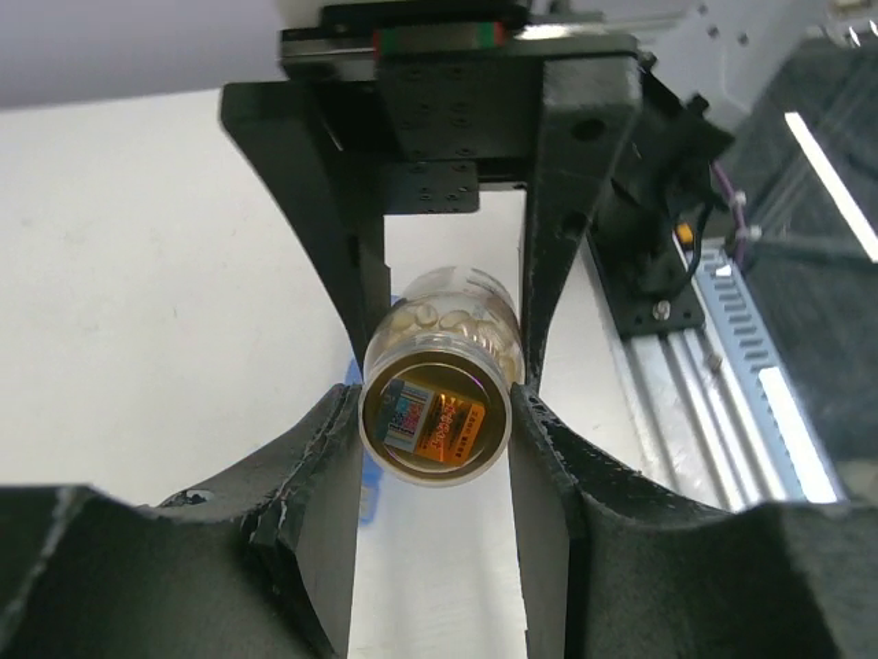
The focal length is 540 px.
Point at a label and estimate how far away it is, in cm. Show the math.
Pixel: (431, 424)
Opposite edges: (417, 455), (438, 391)
Size in the image = √((438 - 417)² + (455 - 391)²) = 67 px
Physical size ≈ 1.8 cm
Depth = focal length × physical size / size in the image = 540 × 1.8 / 67 = 14.5 cm
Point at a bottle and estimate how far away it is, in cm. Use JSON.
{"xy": [443, 363], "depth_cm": 13.7}
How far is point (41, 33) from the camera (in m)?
0.545
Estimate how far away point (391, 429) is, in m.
0.108
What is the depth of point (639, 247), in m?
0.438
